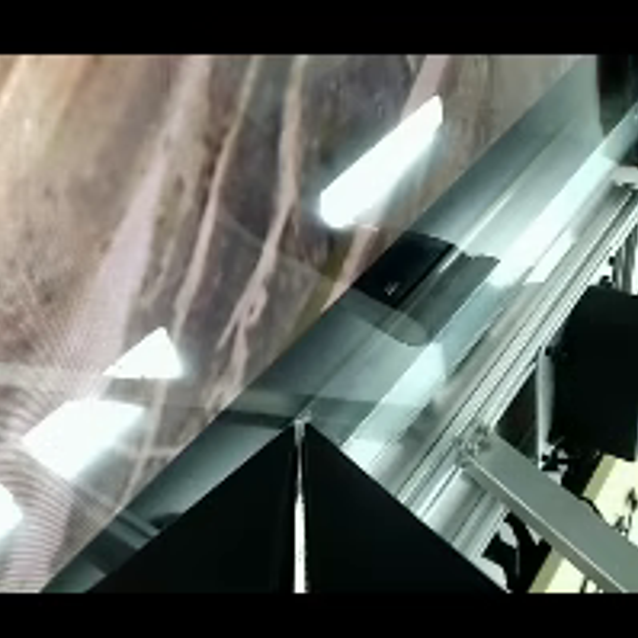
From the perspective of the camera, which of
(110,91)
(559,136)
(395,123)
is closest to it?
(110,91)

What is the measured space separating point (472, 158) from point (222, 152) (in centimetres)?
21.3

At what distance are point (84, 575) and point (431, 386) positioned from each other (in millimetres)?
247

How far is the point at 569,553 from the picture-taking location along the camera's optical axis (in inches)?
18.05

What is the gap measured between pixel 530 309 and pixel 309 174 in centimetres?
29.6

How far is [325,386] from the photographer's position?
0.437m

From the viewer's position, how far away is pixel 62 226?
0.282 m

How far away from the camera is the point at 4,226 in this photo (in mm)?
265

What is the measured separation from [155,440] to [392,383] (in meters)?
0.175

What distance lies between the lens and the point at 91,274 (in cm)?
29.9

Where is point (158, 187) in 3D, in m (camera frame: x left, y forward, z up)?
(0.065, 0.311, 0.053)

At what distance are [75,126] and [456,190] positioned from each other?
0.276m

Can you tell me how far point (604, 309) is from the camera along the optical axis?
0.618m

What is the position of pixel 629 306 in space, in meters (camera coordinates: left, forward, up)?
(-0.245, 0.615, 0.010)

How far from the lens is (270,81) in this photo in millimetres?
339

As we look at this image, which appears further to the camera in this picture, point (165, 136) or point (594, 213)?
point (594, 213)

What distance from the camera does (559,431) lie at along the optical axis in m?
0.684

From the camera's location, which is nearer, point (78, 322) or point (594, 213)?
point (78, 322)

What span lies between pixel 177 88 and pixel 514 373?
0.366m

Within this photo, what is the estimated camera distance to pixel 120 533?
35.0cm

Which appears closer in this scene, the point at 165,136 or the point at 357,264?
the point at 165,136

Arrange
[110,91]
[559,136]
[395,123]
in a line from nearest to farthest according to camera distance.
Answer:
1. [110,91]
2. [395,123]
3. [559,136]

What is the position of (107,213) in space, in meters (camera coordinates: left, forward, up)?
(0.082, 0.296, 0.041)
